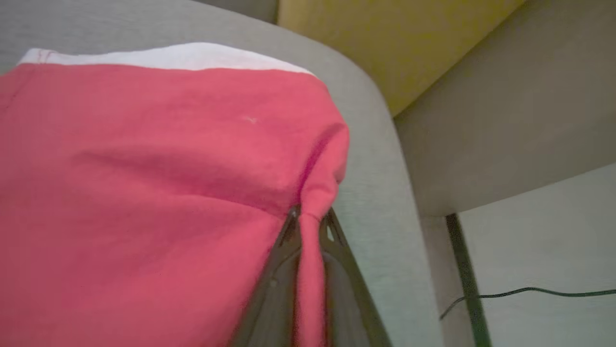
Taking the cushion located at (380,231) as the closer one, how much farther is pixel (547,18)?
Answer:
10.6 centimeters
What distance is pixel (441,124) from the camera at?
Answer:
46.2 centimeters
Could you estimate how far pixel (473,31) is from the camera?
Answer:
32.8 centimeters
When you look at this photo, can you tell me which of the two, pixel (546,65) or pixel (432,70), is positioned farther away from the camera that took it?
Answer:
Pixel (432,70)
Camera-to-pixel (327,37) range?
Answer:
34.3 centimeters
